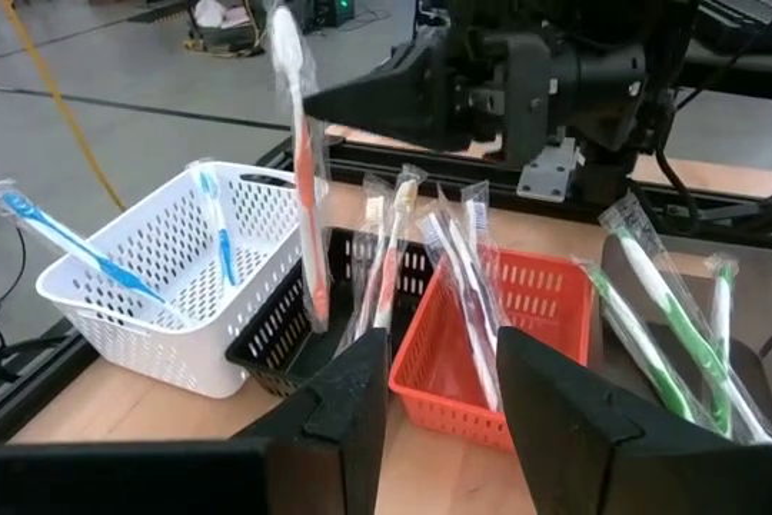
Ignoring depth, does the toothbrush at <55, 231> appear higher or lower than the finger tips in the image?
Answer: higher
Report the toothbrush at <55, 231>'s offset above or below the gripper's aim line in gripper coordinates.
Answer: 36 millimetres down
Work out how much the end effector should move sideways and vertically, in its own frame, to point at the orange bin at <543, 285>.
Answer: 104 millimetres right; 86 millimetres down
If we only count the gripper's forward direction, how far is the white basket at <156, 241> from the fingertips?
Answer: 288 millimetres
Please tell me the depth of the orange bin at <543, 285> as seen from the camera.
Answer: 363 millimetres
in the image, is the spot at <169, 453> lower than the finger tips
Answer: yes
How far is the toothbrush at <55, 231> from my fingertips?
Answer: 341 millimetres
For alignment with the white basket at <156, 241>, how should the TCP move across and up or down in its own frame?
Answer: 222 millimetres left; 65 millimetres down
